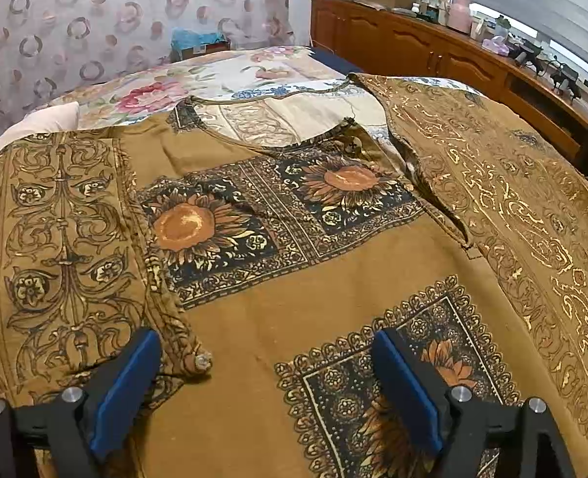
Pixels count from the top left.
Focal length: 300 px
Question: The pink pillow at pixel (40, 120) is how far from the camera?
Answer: about 170 millimeters

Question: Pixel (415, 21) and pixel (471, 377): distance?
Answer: about 1689 millimeters

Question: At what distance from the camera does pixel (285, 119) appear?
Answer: about 228 millimeters

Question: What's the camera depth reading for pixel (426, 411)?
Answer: about 66 millimeters

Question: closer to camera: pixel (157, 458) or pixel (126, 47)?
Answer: pixel (157, 458)

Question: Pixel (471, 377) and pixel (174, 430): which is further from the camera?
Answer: pixel (471, 377)

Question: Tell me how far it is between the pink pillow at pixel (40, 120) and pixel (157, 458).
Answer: about 260 millimeters

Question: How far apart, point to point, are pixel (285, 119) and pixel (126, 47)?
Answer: about 1825 millimeters

